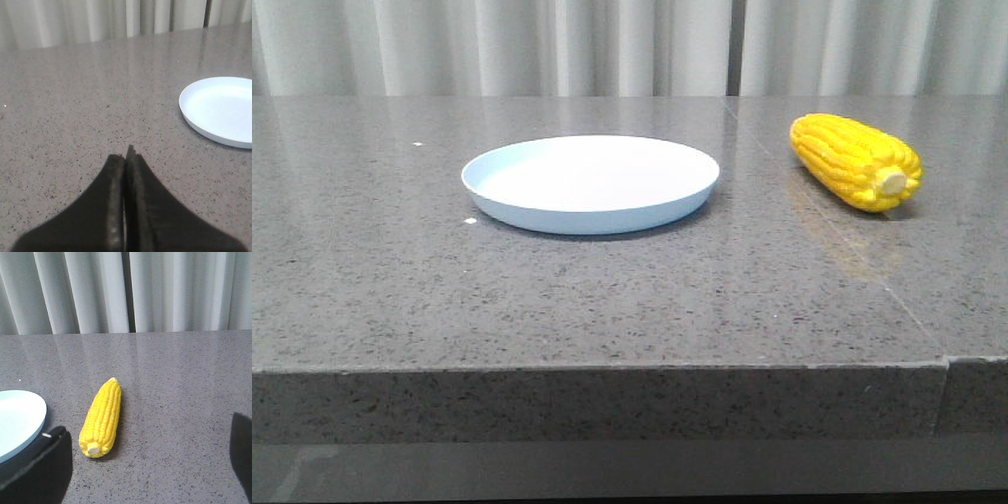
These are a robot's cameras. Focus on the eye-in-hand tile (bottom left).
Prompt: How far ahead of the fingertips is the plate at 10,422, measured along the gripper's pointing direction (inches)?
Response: Around 11.3 in.

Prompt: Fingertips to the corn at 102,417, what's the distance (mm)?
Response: Around 276 mm.

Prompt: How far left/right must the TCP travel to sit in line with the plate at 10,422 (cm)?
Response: 24.0 cm to the left.

